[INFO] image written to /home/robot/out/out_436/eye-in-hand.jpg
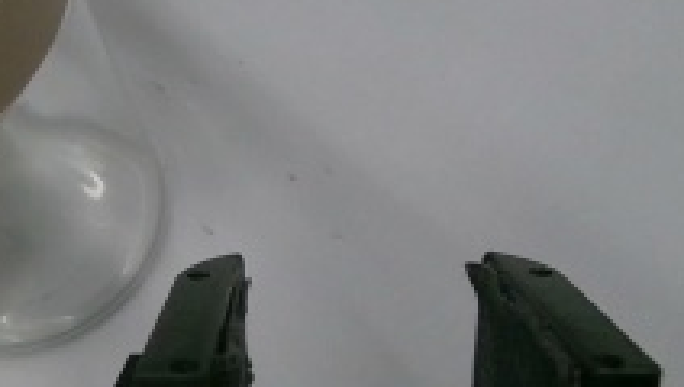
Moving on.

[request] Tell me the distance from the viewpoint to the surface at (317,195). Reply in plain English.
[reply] About 7.6 inches.
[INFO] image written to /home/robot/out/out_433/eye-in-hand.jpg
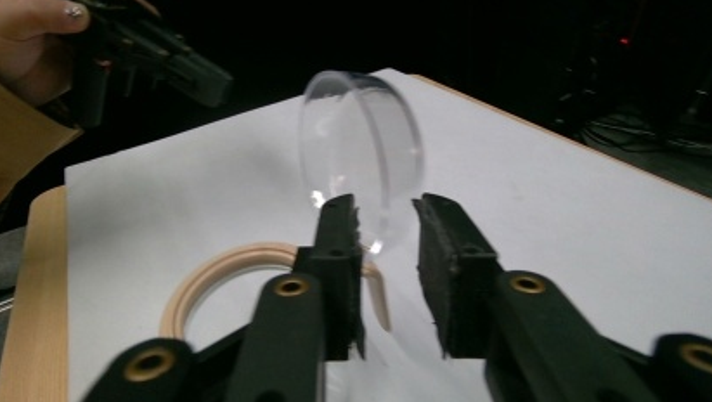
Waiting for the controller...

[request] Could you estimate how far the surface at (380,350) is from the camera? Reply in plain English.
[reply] Estimated at 9.7 inches.
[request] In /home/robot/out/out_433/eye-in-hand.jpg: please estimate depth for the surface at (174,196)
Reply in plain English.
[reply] Around 15.6 inches.
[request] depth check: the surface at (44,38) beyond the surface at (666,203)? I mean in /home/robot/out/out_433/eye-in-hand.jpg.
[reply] No
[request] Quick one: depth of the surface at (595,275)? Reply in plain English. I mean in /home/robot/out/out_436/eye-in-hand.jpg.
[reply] About 7.0 inches from the camera.
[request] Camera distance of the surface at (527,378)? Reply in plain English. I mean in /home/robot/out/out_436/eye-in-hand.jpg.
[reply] It's about 3.3 inches away.
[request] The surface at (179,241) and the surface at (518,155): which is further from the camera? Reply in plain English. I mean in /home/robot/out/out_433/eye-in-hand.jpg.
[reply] That would be the surface at (518,155).
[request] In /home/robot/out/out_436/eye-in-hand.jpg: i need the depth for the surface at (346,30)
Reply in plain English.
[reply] About 8.7 inches.
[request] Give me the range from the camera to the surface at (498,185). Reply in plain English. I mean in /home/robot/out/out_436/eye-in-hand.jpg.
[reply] Roughly 7.6 inches.
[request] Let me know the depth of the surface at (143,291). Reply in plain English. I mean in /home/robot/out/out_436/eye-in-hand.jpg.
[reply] 7.0 inches, roughly.
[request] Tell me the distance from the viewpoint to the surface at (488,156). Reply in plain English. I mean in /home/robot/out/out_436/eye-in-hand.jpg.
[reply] The surface at (488,156) sits about 7.8 inches away.
